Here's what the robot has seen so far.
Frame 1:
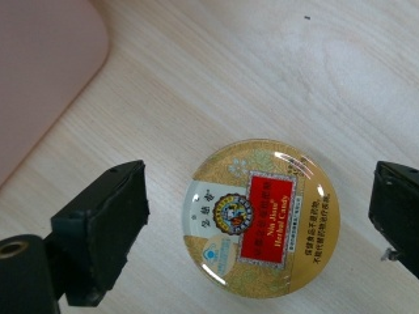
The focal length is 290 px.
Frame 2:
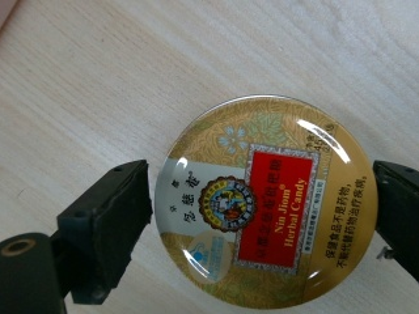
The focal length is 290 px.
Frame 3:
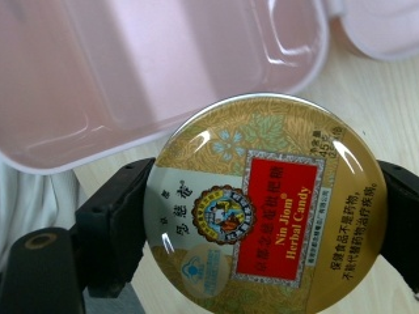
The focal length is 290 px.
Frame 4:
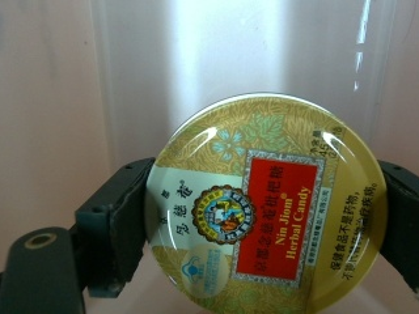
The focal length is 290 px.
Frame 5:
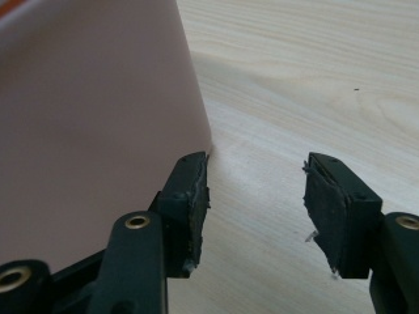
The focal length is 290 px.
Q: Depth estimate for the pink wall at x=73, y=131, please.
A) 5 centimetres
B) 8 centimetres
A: B) 8 centimetres
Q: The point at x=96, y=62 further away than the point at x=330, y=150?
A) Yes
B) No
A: B) No
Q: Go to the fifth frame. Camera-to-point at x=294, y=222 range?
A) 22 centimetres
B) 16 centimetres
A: B) 16 centimetres
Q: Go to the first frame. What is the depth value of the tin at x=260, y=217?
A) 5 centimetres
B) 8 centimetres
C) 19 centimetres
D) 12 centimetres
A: D) 12 centimetres
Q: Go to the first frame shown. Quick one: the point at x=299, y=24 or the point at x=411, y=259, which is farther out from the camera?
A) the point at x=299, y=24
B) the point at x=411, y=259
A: A) the point at x=299, y=24
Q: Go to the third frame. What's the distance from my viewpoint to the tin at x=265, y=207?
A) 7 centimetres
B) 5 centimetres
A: A) 7 centimetres
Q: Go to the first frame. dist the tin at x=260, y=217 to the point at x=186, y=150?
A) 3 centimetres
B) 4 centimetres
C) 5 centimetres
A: C) 5 centimetres
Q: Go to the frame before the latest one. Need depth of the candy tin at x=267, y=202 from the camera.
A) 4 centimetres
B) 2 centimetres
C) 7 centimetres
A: C) 7 centimetres
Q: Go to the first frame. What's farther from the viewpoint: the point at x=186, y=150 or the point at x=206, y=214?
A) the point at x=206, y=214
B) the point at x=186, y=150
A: B) the point at x=186, y=150
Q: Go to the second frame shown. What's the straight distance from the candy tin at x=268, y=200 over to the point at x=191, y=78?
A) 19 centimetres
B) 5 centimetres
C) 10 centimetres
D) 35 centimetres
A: B) 5 centimetres
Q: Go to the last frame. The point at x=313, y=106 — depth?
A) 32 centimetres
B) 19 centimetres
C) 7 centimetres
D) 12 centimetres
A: B) 19 centimetres
